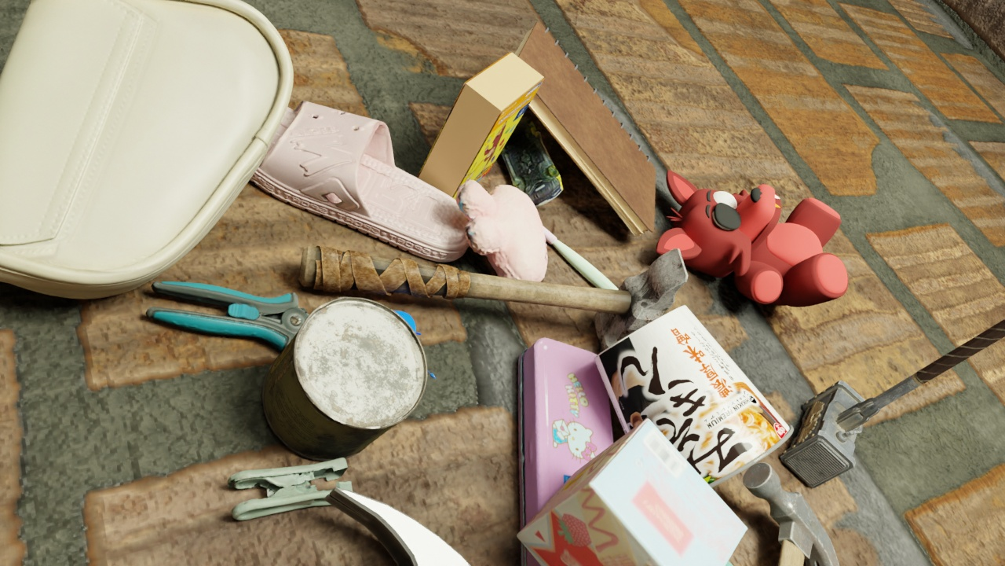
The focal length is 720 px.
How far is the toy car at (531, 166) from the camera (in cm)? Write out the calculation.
Endpoints: (520, 120), (556, 197)
Actual span: about 8.9 cm
Span in pixels = sqrt((556 - 520)^2 + (197 - 120)^2) = 85 px
Depth = focal length * actual span / span in pixels = 720 * 8.9 / 85 = 75.4 cm
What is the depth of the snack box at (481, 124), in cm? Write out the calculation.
Endpoints: (518, 56), (438, 189)
Actual span: about 14.6 cm
Span in pixels = sqrt((518 - 438)^2 + (189 - 56)^2) = 155 px
Depth = focal length * actual span / span in pixels = 720 * 14.6 / 155 = 67.8 cm
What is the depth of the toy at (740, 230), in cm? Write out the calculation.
Endpoints: (656, 245), (847, 272)
Actual span: about 21.4 cm
Span in pixels = sqrt((847 - 656)^2 + (272 - 245)^2) = 193 px
Depth = focal length * actual span / span in pixels = 720 * 21.4 / 193 = 79.8 cm
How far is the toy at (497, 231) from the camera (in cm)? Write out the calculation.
Endpoints: (505, 184), (506, 277)
Actual span: about 8.4 cm
Span in pixels = sqrt((506 - 505)^2 + (277 - 184)^2) = 93 px
Depth = focal length * actual span / span in pixels = 720 * 8.4 / 93 = 65.0 cm
